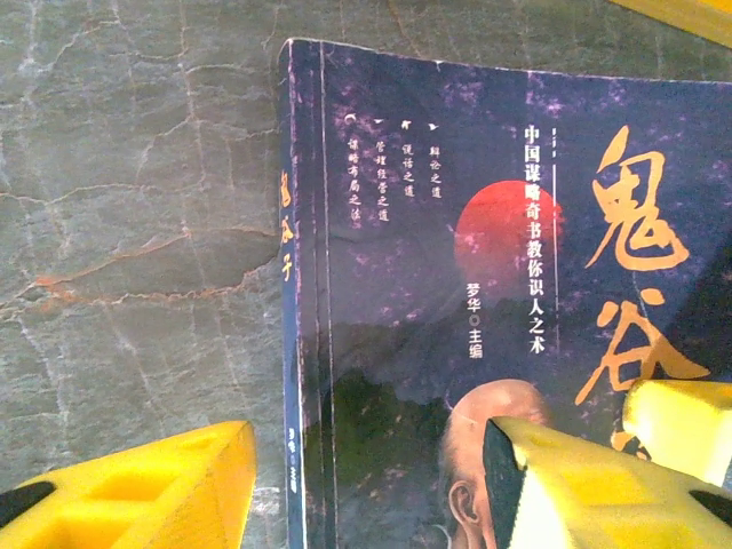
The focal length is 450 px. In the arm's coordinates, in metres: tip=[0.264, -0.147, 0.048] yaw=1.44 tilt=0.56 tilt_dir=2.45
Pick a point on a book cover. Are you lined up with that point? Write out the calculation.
Book cover: pixel (507, 239)
Going straight down, the gripper lands at: (339, 413)
Offset right in the picture ≈ 0.051 m
Offset up in the picture ≈ 0.045 m
Picture right, in the arm's axes = (cos(yaw), sin(yaw)) = (cos(1.44), sin(1.44)) = (0.130, 0.991)
Picture up, in the arm's axes = (-sin(yaw), cos(yaw)) = (-0.991, 0.130)
Move = offset right × picture right + offset up × picture up = 0.051 × (0.130, 0.991) + 0.045 × (-0.991, 0.130) = (-0.038, 0.056) m
New position = tip + move = (0.264, -0.147) + (-0.038, 0.056) = (0.226, -0.091) m
Length of the move = √((-0.038)² + 0.056²) = 0.068 m
Lined up (within 0.02 m)? 0.068 ≥ 0.02, so no
